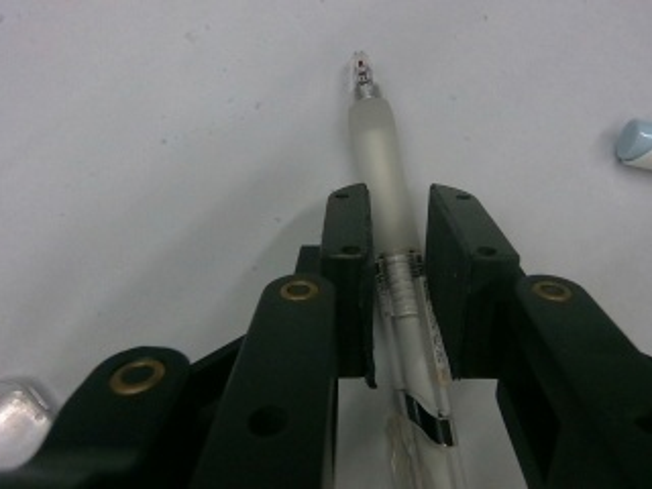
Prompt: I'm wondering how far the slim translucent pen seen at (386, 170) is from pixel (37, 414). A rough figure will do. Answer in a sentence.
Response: It's about 0.10m.

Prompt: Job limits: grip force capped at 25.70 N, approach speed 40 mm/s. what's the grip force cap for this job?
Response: 25.70 N

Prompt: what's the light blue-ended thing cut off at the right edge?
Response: Unclear, maybe a pen or marker end

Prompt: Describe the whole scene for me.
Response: A wrist view looks down at a plain whitish surface with a few faint specks. Dark jaws with brass-coloured rings at their joints sit on either side of a translucent pen pointing away from the camera. A shiny clear or silvery item is cut off at the lower left, and something with a pale blue end is cut off at the right.

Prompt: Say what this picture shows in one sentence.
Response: A dark two-jaw gripper is positioned around a slim pen with a frosted grip on a pale surface, with parts of two other items at the edges.

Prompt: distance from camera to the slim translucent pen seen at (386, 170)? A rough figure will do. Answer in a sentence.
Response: It's roughly 0.10m from the lens.

